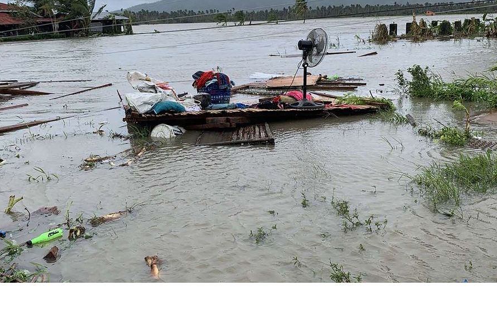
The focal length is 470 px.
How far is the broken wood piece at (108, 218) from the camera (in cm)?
466.6
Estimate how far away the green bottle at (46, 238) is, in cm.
430.5
